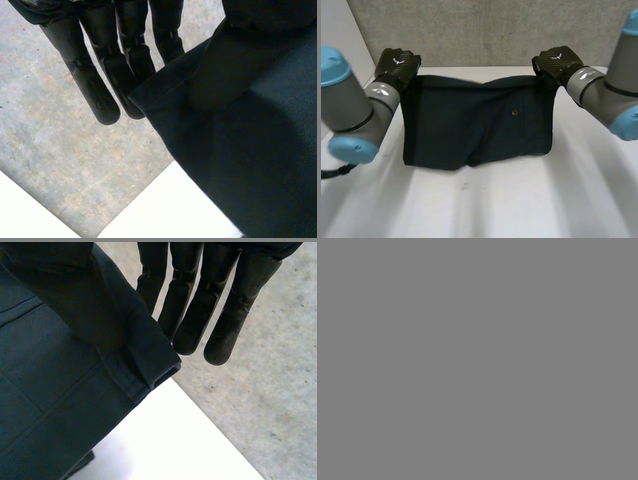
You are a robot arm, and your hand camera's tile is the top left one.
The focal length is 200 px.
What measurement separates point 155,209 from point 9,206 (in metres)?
0.379

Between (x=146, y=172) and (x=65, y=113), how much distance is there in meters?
0.311

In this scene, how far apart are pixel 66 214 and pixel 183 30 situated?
688 mm

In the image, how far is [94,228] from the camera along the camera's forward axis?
0.613 m

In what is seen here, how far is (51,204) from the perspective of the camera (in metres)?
0.582

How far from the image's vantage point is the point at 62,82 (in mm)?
563

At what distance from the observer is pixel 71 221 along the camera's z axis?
0.598 meters

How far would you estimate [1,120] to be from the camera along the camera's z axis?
53.7 cm

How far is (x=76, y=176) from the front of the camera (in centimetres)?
59.0

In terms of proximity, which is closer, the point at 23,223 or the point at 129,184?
the point at 23,223

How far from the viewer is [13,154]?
0.550 metres

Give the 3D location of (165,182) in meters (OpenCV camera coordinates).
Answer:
(0.020, 0.183, 0.568)

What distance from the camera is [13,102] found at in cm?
53.9

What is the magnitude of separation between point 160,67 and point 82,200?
18.95 inches

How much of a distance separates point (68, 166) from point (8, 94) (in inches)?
10.29

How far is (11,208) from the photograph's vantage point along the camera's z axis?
1.637ft

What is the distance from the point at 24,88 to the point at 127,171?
1.259ft

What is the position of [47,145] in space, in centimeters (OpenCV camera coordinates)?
(-32.6, 7.3, 56.7)

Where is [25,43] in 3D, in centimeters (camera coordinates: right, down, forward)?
(-37.2, -21.4, 53.4)
